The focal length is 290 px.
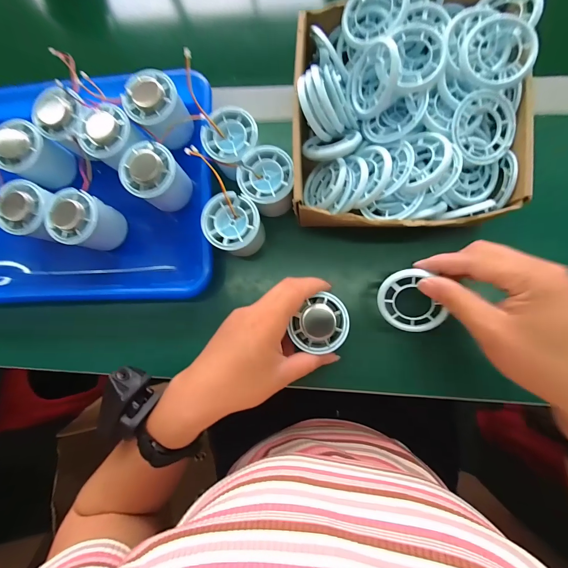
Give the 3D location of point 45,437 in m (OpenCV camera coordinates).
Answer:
(-0.629, 0.405, 0.772)

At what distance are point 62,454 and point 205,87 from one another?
2.614 ft

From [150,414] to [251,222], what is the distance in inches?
7.66

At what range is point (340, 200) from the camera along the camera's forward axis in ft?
0.905

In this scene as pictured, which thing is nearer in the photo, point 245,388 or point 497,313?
point 497,313

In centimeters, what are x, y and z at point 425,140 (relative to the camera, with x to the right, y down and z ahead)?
(12.5, -12.7, 25.9)

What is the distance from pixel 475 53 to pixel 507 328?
22.5 cm

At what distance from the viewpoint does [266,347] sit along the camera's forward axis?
232mm

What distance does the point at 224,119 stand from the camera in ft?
0.958

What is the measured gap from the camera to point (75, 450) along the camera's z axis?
2.217ft

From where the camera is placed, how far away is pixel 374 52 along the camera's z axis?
252mm

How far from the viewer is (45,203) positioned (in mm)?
297

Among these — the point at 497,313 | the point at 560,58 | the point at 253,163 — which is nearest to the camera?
the point at 497,313

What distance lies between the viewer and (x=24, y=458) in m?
0.735

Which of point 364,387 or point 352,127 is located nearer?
point 352,127

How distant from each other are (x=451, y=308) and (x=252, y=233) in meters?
0.179

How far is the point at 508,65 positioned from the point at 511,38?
0.85 inches

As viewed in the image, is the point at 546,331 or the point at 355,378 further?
the point at 355,378

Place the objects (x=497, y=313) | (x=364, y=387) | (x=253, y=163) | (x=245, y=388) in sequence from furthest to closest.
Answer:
(x=364, y=387), (x=253, y=163), (x=245, y=388), (x=497, y=313)

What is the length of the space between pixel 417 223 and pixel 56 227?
0.342 metres

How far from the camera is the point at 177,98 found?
0.294 meters

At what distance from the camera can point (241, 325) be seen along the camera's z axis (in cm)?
24.5

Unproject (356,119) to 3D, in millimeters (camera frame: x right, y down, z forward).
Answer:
(69, -156, 278)
